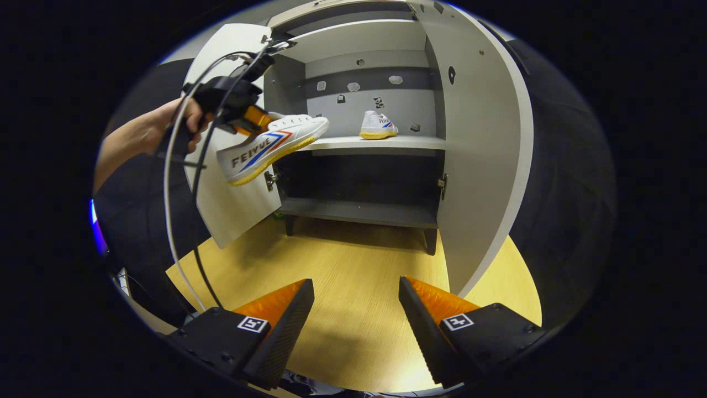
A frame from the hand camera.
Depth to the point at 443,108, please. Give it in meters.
Roughly 0.337 m.
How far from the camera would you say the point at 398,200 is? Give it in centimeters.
Roughly 50.4 cm.
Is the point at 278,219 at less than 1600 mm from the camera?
Yes.
